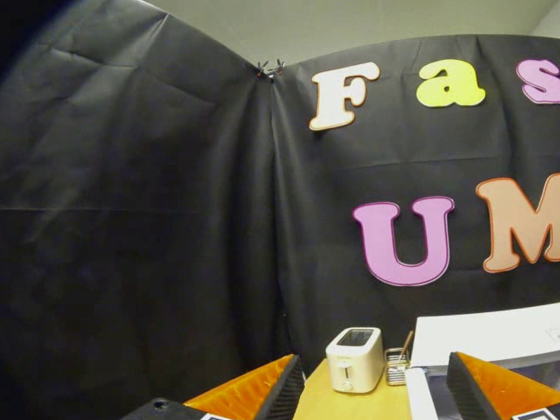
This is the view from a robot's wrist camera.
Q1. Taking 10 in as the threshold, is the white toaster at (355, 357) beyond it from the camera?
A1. Yep

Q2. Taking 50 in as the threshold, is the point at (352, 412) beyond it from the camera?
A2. Nope

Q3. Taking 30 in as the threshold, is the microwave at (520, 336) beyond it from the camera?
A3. Nope

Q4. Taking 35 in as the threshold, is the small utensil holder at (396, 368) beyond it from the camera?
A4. Nope

